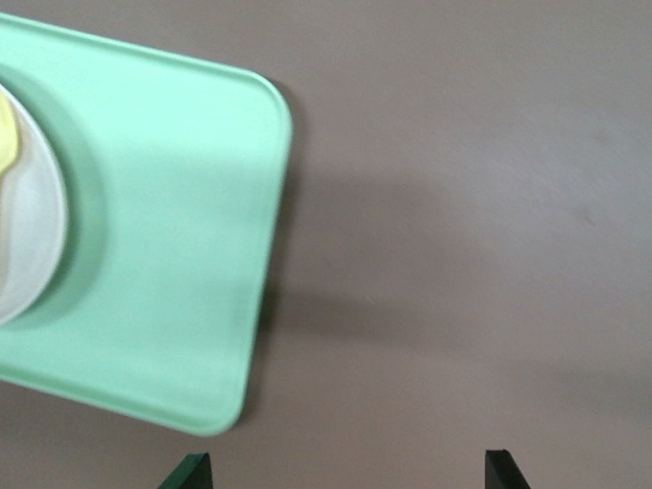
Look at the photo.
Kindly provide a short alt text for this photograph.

Partial view of a tray holding a round dish

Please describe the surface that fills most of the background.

It is a smooth, plain, brownish-grey surface with soft shadows across it.

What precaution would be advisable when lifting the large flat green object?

Keep it level so nothing slides off

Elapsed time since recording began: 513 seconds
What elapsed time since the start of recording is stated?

513 seconds

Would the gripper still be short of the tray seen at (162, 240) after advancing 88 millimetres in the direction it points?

yes

